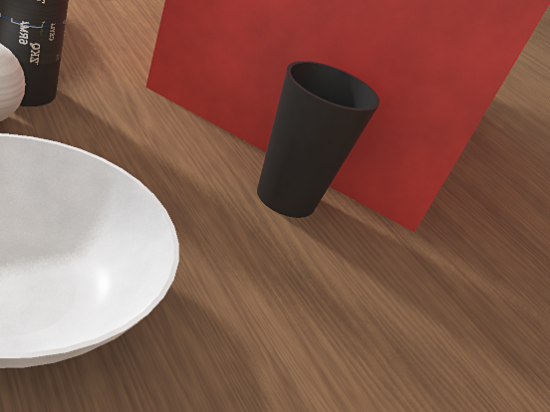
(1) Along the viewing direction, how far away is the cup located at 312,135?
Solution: 46.4 cm
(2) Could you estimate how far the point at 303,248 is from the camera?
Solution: 48.6 cm
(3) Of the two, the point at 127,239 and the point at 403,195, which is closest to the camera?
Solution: The point at 127,239
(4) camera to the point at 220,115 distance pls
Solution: 59.6 cm
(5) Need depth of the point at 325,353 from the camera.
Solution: 40.1 cm
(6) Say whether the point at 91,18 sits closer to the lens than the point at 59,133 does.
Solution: No
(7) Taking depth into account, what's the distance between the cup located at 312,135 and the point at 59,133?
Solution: 21.1 cm
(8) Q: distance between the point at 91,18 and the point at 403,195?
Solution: 42.1 cm
